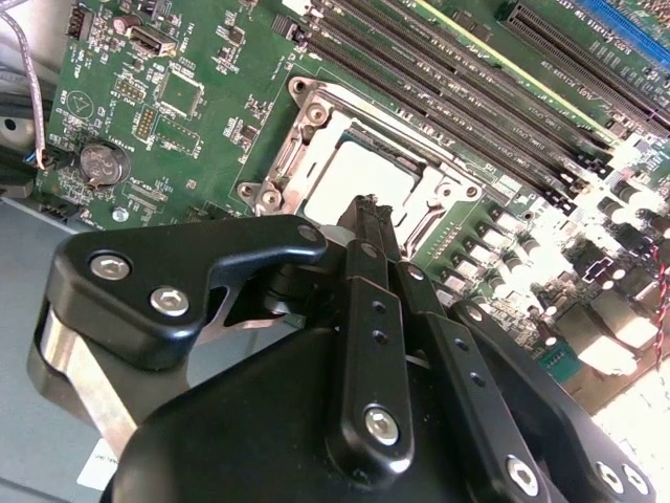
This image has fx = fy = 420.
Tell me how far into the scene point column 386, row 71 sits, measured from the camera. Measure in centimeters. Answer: 17.3 cm.
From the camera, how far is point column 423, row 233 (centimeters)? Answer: The depth is 20.6 cm.
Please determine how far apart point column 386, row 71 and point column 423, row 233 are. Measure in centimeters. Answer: ~7.7 cm
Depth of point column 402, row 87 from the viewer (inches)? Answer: 6.9 in from the camera.
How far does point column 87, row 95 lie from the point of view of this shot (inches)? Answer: 7.4 in.
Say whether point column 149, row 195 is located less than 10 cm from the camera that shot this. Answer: Nope
